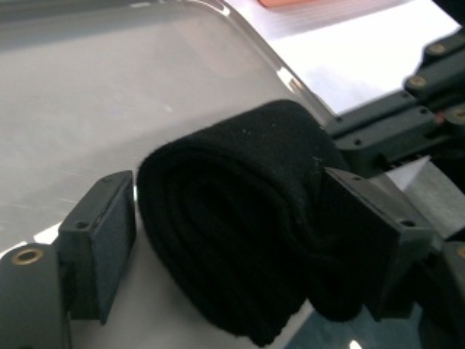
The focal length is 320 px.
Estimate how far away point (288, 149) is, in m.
0.090
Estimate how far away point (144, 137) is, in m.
0.132
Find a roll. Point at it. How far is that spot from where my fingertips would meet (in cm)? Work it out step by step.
Where the fingertips would meet: pixel (222, 192), depth ≈ 11.2 cm
Roll: pixel (241, 218), depth ≈ 8.0 cm
Ahead = object depth - fingertip depth = 8.0 - 11.2 = -3.2 cm
Right of the fingertips ≈ 0.2 cm
Down from the fingertips ≈ 0.5 cm
Straight-line distance = sqrt(ahead^2 + right^2 + down^2) = sqrt((-3.2)^2 + 0.2^2 + 0.5^2) = 3.2 cm
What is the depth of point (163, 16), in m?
0.179
